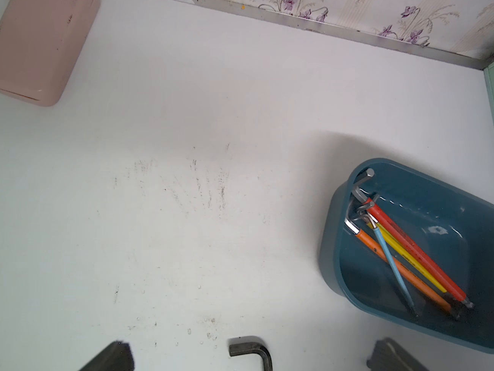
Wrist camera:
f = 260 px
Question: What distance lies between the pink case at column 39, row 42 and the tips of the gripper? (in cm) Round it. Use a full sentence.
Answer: From the end effector fingertips to the pink case at column 39, row 42 it is 38 cm.

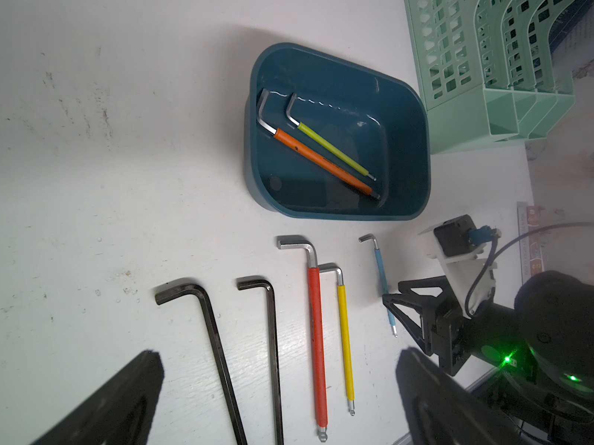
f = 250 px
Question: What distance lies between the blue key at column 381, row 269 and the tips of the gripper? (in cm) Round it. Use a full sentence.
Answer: From the end effector fingertips to the blue key at column 381, row 269 it is 31 cm.

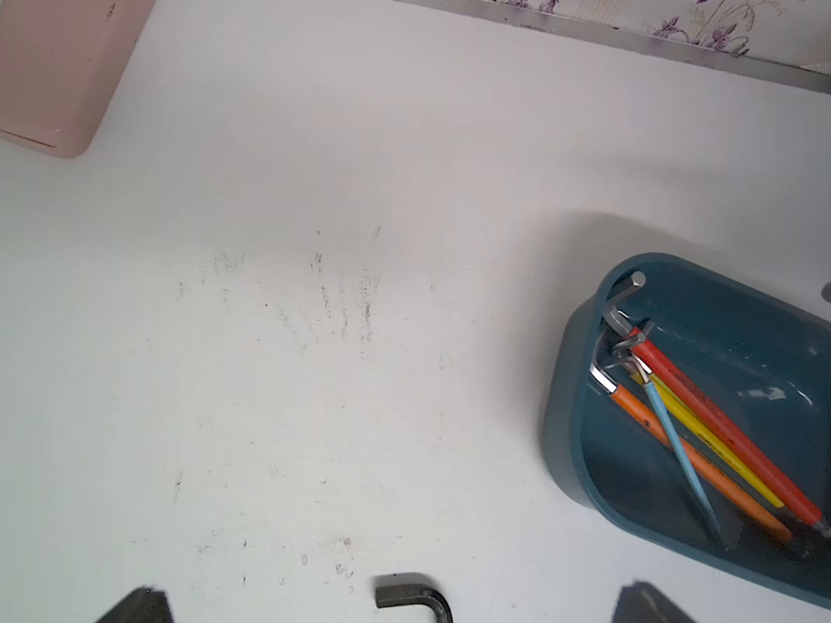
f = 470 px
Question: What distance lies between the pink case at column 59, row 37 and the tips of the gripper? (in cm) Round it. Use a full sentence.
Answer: From the end effector fingertips to the pink case at column 59, row 37 it is 38 cm.

